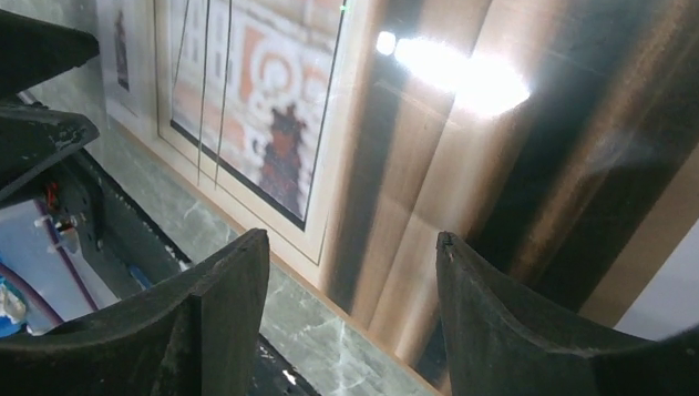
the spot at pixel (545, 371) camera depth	5.4 centimetres
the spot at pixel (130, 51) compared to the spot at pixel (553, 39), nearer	the spot at pixel (553, 39)
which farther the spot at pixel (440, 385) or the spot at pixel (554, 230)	the spot at pixel (440, 385)
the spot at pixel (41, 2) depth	32.7 centimetres
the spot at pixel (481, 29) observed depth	12.4 centimetres
